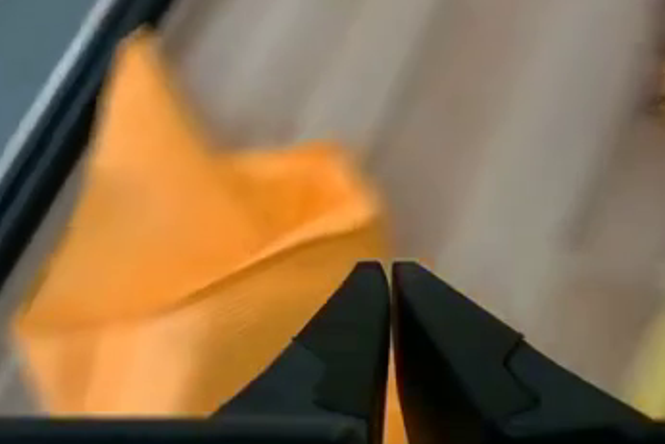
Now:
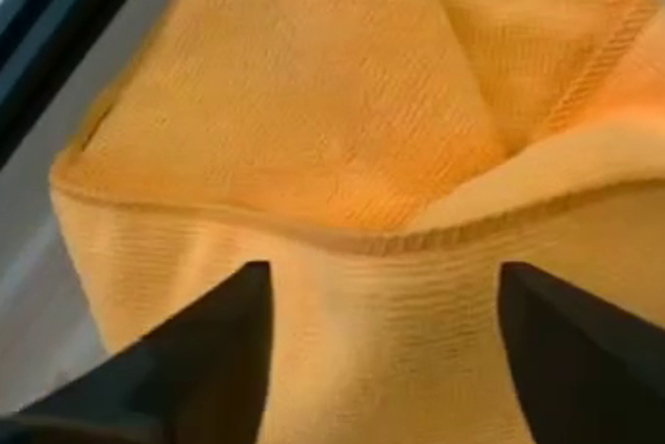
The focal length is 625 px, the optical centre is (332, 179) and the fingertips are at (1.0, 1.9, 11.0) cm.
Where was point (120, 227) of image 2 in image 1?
[59, 343]
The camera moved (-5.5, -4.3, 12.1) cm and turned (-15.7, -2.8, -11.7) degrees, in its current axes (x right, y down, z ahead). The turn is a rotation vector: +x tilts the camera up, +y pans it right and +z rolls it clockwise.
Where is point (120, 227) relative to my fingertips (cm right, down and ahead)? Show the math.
Match in image 1: (59, 343)
Lens distortion: small
Corrected for the turn = (59, 343) rotated by (15.7, 2.8, 11.7) degrees = (91, 115)
Shift in y = 115 - 227 = -112 px
Pixels from centre = 115 - 179 = -64 px
Depth = (focal length * move down - pixels from centre * move ahead) / shift = (625 * (-4.3) - (-64) * 12.1) / (-112) = (-2687.5 - (-774.4)) / (-112) = -1913.1 / (-112) = 17.1 cm
Right of the camera = (x - centre x) * depth / focal length = (120 - 332) * 17.1 / 625 = -5.8 cm
Down from the camera = (y - centre y) * depth / focal length = (227 - 179) * 17.1 / 625 = 1.3 cm
Offset = (right, down, depth) - fingertips = (-5.8, 1.3, 17.1) - (1.0, 1.9, 11.0) = (-6.8, -0.6, 6.1) cm
Between the fingers? no
